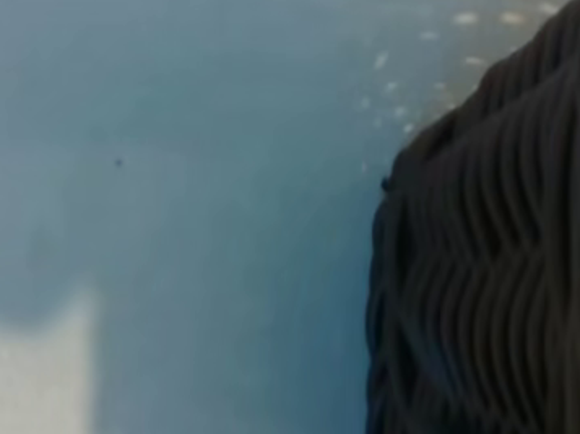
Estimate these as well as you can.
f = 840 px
Looking at this photo, what's the depth of pixel (111, 62)? In centimetres, please. Reply in plain English.
Its depth is about 13.6 cm.
Looking at this photo, what's the depth of pixel (34, 176)? In centimetres, please. Reply in plain English.
Its depth is about 13.3 cm.
Looking at this photo, what's the depth of pixel (31, 412)? In centimetres, please. Reply in plain English.
Its depth is about 14.0 cm.
